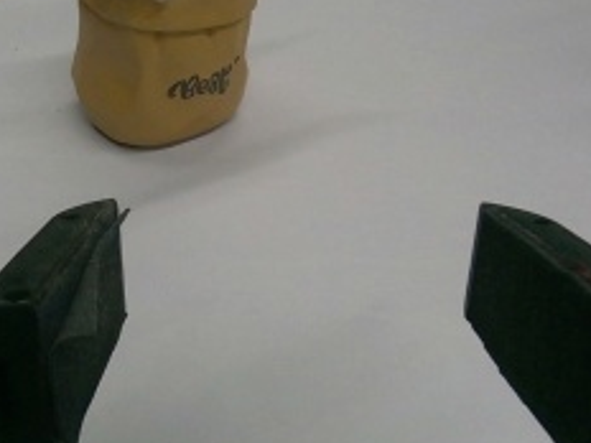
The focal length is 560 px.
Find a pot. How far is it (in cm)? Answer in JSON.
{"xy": [164, 36], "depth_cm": 22.6}
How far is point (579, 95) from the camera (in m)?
0.362
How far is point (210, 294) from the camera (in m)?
0.209
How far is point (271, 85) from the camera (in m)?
0.321
